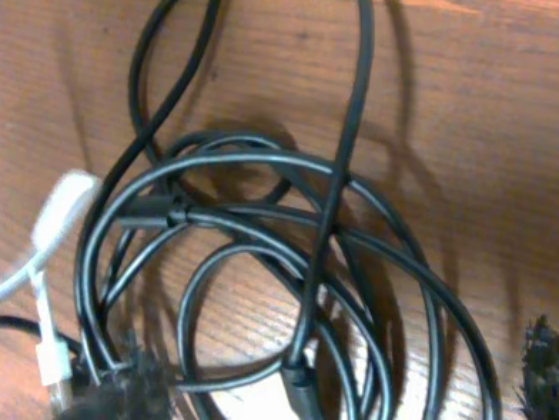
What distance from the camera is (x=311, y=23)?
0.560 feet

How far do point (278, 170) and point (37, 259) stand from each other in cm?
12.7

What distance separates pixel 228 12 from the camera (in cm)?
18.7

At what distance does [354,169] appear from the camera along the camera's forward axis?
0.159m

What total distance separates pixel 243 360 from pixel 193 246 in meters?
0.048

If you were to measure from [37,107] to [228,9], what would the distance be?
0.106 m

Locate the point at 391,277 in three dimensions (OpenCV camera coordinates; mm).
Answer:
(37, 23, 150)

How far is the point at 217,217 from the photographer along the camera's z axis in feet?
0.521

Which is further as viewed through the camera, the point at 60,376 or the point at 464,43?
the point at 60,376

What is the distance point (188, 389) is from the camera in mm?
176

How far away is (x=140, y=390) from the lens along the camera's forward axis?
88mm

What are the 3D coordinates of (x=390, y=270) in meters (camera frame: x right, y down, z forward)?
(0.037, 0.020, 0.151)

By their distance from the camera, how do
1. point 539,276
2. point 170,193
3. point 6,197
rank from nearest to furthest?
point 539,276, point 170,193, point 6,197

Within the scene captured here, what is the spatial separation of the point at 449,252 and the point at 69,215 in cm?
16.4

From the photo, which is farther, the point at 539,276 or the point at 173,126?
the point at 173,126

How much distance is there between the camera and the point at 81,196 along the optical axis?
213 mm

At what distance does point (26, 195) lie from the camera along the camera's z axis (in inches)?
8.98

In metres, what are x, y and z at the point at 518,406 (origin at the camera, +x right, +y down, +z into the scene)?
(0.045, 0.037, 0.082)

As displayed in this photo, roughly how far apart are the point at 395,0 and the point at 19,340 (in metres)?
0.217

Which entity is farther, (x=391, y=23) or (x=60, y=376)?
(x=60, y=376)

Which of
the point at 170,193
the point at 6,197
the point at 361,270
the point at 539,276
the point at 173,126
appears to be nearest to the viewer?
the point at 539,276

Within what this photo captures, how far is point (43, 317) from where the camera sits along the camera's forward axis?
0.714ft

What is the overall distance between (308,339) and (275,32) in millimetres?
113
